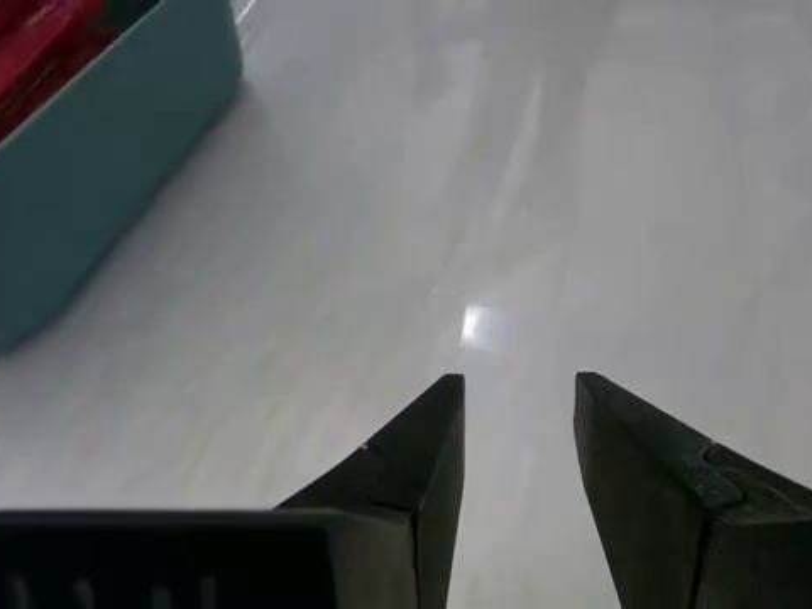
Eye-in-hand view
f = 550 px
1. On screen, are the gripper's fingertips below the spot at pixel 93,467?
no
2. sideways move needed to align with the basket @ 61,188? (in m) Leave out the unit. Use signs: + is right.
-0.173
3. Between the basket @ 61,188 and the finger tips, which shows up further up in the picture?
the basket @ 61,188
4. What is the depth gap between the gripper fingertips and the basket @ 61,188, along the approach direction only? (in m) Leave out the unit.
0.123
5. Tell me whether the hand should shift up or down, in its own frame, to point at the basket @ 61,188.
up
